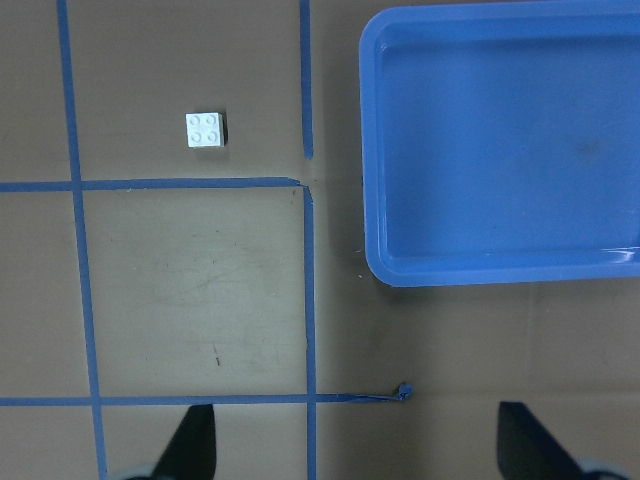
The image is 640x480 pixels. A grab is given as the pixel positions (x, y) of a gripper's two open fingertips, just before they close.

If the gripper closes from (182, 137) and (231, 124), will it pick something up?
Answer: Yes

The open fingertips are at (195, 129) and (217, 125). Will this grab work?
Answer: No

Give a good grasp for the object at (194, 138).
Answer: [[179, 131], [233, 130]]

